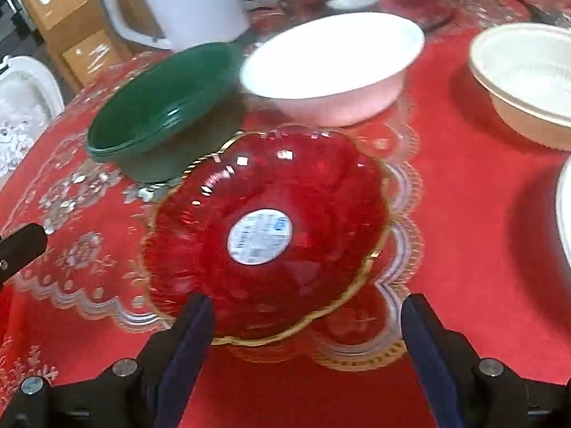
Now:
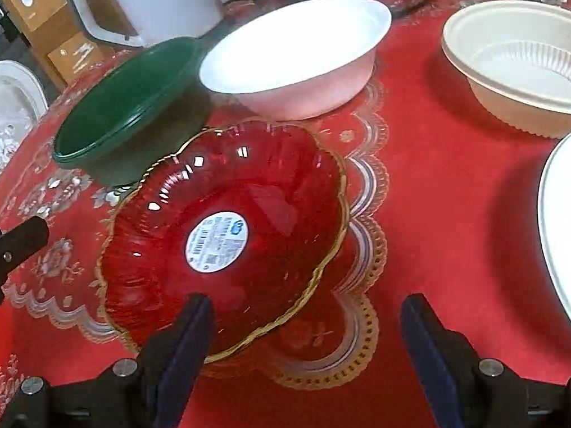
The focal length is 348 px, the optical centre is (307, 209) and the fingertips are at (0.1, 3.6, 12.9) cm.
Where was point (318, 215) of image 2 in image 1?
[360, 214]
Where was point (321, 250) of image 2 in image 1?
[364, 246]
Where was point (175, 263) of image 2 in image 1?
[218, 256]
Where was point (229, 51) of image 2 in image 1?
[266, 58]
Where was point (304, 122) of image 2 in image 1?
[342, 129]
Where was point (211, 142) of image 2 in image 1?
[253, 144]
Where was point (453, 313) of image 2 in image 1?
[482, 303]
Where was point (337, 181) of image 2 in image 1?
[379, 184]
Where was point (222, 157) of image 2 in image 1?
[264, 158]
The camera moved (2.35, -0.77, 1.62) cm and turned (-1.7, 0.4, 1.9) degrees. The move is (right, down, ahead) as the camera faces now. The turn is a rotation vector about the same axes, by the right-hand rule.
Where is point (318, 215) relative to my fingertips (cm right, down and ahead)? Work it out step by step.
Match in image 1: (360, 214)
Lens distortion: small
Without the rotation = (360, 214) rotated by (1.7, -0.4, -1.9) degrees = (357, 202)
Shift in x = 357 - 318 = 39 px
Pixels from centre = 357 - 307 = 50 px
Depth = (focal length × move right - pixels from centre × move ahead) / shift = (348 × 2.35 - 50 × 1.62) / 39 = (817.8 - 81) / 39 = 736.8 / 39 = 18.9 cm
Right of the camera = (x - centre x) × depth / focal length = (318 - 307) × 18.9 / 348 = 0.6 cm
Down from the camera = (y - centre y) × depth / focal length = (215 - 209) × 18.9 / 348 = 0.3 cm
Offset = (right, down, depth) - fingertips = (0.6, 0.3, 18.9) - (0.1, 3.6, 12.9) = (0.5, -3.3, 6.0) cm
Between the fingers? no
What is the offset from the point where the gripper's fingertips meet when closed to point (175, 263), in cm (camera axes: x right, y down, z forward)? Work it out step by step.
Match in image 1: (218, 256)
Lens distortion: too large to triangulate
Depth by eye ≈ 20.9 cm
Right of the camera ≈ -8.4 cm
Down from the camera ≈ 3.5 cm
Offset = (right, down, depth) - fingertips = (-8.4, 3.5, 20.9) - (0.1, 3.6, 12.9) = (-8.5, -0.1, 8.0) cm
Between the fingers? no
